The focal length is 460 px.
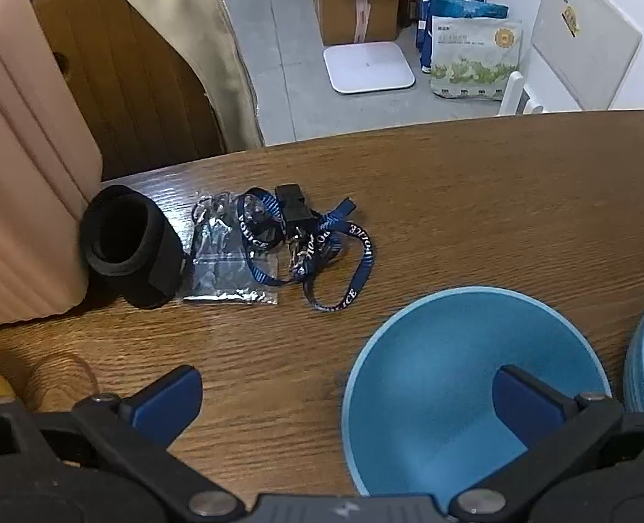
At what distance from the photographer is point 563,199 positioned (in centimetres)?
36.5

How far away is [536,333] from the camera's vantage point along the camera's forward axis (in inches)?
9.70

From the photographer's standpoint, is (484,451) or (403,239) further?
(403,239)

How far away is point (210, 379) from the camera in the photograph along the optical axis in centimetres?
30.4

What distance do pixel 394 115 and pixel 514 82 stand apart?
0.42 meters

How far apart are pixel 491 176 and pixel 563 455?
0.35 metres

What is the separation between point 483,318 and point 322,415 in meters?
0.12

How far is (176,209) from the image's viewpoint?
0.38m

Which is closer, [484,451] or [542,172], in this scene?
[484,451]

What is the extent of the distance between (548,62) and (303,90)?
848 mm

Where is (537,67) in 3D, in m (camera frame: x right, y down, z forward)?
(0.691, -0.631, 1.281)

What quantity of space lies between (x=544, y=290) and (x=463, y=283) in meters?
0.07

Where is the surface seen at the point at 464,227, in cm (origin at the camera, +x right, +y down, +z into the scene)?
(11.4, -2.7, 35.5)

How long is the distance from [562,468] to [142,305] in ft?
1.02

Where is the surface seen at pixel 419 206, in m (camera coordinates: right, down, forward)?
(0.079, -0.044, 0.366)

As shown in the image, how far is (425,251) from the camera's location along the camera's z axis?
0.34 metres

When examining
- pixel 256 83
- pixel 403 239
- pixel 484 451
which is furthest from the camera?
pixel 256 83

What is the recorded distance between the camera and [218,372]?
1.004 ft

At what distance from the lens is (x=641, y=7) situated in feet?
2.49

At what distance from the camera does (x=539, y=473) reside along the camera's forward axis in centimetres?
6.4

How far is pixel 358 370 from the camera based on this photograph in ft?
0.75

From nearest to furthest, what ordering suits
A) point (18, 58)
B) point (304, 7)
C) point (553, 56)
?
1. point (18, 58)
2. point (553, 56)
3. point (304, 7)
